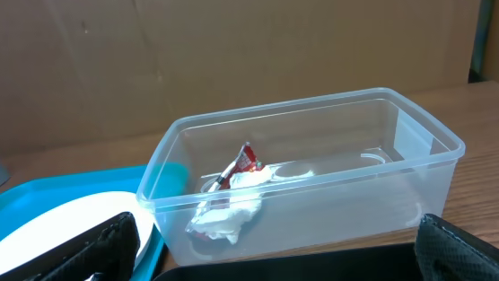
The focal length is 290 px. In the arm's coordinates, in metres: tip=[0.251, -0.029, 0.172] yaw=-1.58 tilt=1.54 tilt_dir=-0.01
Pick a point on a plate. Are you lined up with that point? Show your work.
Plate: at (64, 217)
Where the gripper would land if lowered straight down: below the picture
Gap right in the picture ≈ -0.296 m
Gap up in the picture ≈ 0.208 m
Picture right, in the arm's axes = (cos(yaw), sin(yaw)) = (cos(-1.58), sin(-1.58)) = (-0.009, -1.000)
Picture up, in the arm's axes = (-sin(yaw), cos(yaw)) = (1.000, -0.009)
Move = gap right * picture right + gap up * picture up = -0.296 * (-0.009, -1.000) + 0.208 * (1.000, -0.009) = (0.211, 0.294) m
New position = tip + move = (0.251, -0.029) + (0.211, 0.294) = (0.462, 0.265) m
Distance to move = sqrt(0.211^2 + 0.294^2) = 0.362 m
Lined up (within 0.02 m)? 0.362 >= 0.02, so no
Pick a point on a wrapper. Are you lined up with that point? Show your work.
Wrapper: at (238, 168)
Where the gripper would land if lowered straight down: below the picture
Gap right in the picture ≈ -0.067 m
Gap up in the picture ≈ 0.241 m
Picture right, in the arm's axes = (cos(yaw), sin(yaw)) = (cos(-1.58), sin(-1.58)) = (-0.009, -1.000)
Picture up, in the arm's axes = (-sin(yaw), cos(yaw)) = (1.000, -0.009)
Move = gap right * picture right + gap up * picture up = -0.067 * (-0.009, -1.000) + 0.241 * (1.000, -0.009) = (0.242, 0.065) m
New position = tip + move = (0.251, -0.029) + (0.242, 0.065) = (0.493, 0.036) m
Distance to move = sqrt(0.242^2 + 0.065^2) = 0.251 m
Lined up (within 0.02 m)? 0.251 >= 0.02, so no
